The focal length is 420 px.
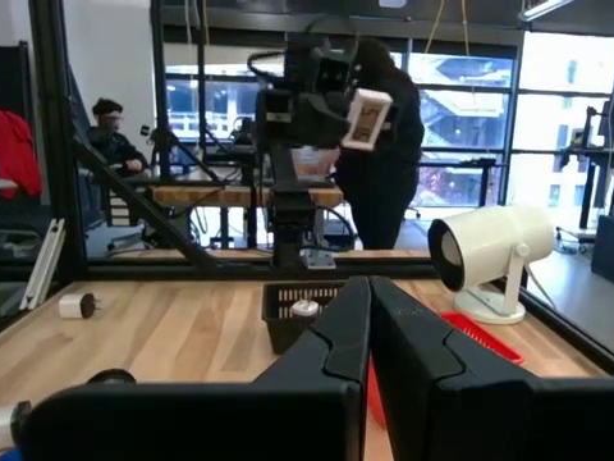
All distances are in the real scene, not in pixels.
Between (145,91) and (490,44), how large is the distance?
3248 mm

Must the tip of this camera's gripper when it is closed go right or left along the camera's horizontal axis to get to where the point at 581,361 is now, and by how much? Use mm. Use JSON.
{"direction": "right", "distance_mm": 309}

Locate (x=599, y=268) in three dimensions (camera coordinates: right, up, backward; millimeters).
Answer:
(2236, -290, -3014)

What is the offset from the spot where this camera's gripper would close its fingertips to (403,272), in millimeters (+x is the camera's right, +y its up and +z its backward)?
(159, -58, -642)

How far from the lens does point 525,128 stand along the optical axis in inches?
164.12

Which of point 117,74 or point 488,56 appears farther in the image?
point 488,56

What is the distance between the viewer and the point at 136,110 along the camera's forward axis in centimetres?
344.3

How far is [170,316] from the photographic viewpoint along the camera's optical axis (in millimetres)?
598

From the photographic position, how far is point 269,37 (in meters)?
3.82

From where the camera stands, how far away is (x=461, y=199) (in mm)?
4273

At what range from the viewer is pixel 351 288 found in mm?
97

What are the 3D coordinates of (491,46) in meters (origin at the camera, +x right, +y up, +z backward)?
(1.844, 1.828, -3.991)

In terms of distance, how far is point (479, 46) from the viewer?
398.9 cm

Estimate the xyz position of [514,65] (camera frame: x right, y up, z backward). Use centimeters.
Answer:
(209.8, 165.6, -402.3)

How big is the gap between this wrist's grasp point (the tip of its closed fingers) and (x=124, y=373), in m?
0.36

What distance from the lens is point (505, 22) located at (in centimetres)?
390.3

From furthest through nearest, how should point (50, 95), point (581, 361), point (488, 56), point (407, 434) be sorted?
point (488, 56)
point (50, 95)
point (581, 361)
point (407, 434)

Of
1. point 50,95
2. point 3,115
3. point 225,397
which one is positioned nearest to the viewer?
point 225,397

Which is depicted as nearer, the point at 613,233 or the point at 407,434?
the point at 407,434

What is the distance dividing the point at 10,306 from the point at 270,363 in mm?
411

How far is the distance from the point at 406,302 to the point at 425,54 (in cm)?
444.7

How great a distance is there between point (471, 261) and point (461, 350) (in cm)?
52.0

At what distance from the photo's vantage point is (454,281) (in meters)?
0.59

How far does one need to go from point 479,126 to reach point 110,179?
13.735 ft

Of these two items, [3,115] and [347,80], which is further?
[3,115]

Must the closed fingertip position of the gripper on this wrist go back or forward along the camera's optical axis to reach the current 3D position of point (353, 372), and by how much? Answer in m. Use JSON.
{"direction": "back", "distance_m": 0.048}

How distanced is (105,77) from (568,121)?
4393 mm
